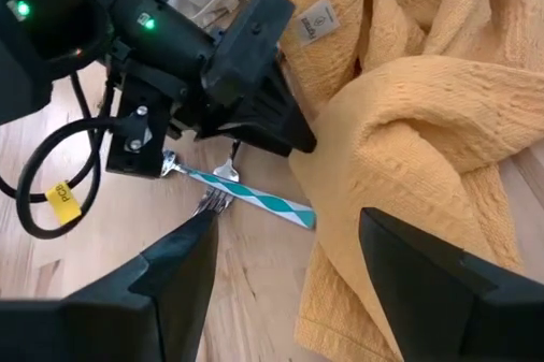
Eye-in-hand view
[request] Report the 3D vector pointing from the gripper's fingertips to the small white label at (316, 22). Axes: x right, y down, z forward. Units: inches.
[reply] (1.2, -4.7, 5.3)
